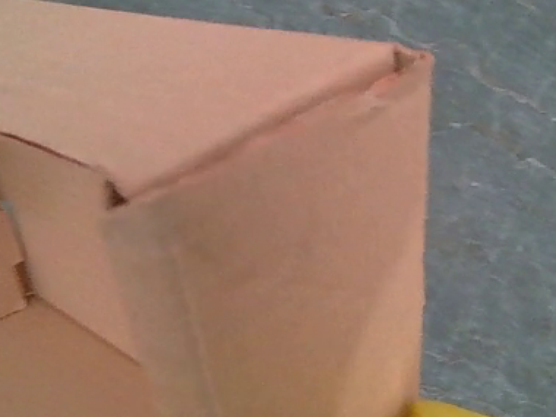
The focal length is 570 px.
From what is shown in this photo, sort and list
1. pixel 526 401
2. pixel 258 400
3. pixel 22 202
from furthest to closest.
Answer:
pixel 526 401 → pixel 22 202 → pixel 258 400

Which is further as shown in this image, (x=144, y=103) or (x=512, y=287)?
(x=512, y=287)

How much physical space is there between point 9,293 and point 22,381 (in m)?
0.03

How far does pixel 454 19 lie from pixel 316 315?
0.35m

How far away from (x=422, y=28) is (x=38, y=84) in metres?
0.33

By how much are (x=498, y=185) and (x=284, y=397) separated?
0.995ft

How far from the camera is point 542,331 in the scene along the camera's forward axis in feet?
1.02

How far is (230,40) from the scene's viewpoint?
78 mm

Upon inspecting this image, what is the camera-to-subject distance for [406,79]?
68mm

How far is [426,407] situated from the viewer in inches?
3.34

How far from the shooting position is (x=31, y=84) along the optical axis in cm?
7.4

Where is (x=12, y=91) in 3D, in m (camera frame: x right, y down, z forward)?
(-0.032, -0.014, 0.072)

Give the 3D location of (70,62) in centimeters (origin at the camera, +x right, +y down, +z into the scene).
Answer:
(-2.8, -2.0, 7.9)

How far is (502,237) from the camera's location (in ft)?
1.07

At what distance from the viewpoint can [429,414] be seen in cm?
8.2

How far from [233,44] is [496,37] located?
1.106 feet

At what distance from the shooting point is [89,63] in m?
0.08

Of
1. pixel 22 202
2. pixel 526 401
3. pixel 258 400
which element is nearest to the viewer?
pixel 258 400

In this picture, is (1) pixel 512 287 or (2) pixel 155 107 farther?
(1) pixel 512 287

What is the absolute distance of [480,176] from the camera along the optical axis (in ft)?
1.10

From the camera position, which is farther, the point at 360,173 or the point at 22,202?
the point at 22,202

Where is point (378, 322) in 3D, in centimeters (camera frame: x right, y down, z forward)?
(1.3, 1.5, 7.5)

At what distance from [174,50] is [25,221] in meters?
0.12
